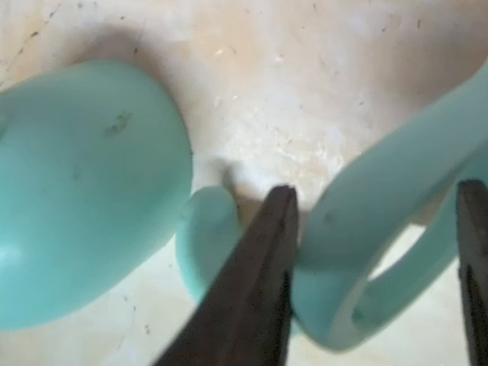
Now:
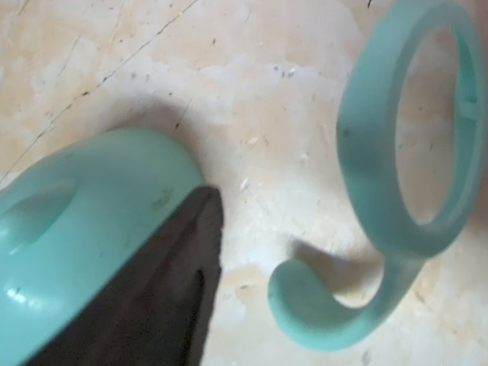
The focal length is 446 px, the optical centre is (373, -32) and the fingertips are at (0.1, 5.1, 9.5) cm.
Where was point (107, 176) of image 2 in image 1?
[47, 109]
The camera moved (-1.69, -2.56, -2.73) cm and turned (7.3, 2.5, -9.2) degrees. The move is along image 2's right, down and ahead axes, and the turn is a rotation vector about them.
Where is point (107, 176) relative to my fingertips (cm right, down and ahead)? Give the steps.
In image 1: (47, 109)
Lens distortion: small
Without the rotation = (47, 109) rotated by (-7.3, -2.5, 9.2) degrees = (-24, 119)
Parallax in x = -24 - 107 = -131 px
Pixels from centre = -24 - 373 = -397 px
Depth = (focal length × move right - pixels from centre × move ahead) / parallax = (446 × (-1.69) - (-397) × (-2.73)) / (-131) = (-753.74 - 1083.81) / (-131) = -1837.55 / (-131) = 14.0 cm
Right of the camera ≈ -8.4 cm
Down from the camera ≈ 6.1 cm
Offset = (right, down, depth) - fingertips = (-8.4, 6.1, 14.0) - (0.1, 5.1, 9.5) = (-8.5, 1.0, 4.5) cm
Between the fingers? no
